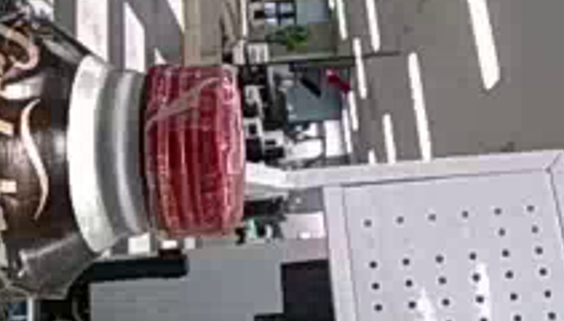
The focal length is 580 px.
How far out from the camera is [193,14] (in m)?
7.252

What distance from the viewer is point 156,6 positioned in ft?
19.039

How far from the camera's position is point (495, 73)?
422.2 centimetres

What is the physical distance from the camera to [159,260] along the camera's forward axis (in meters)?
1.658

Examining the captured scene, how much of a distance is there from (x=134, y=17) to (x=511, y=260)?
4.792 m

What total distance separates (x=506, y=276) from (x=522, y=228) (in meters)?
0.039

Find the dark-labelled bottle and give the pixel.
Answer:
(20, 145)

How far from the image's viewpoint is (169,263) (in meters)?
1.653

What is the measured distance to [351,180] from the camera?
1.532 ft

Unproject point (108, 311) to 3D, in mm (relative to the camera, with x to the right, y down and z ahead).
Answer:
(-652, 565, 2125)

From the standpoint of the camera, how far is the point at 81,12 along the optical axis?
11.478ft

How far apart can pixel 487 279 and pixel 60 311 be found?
81.44 inches

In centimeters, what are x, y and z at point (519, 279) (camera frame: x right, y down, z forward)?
(17.7, 8.9, 45.0)

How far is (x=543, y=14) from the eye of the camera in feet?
11.300

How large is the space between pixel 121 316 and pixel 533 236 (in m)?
1.915
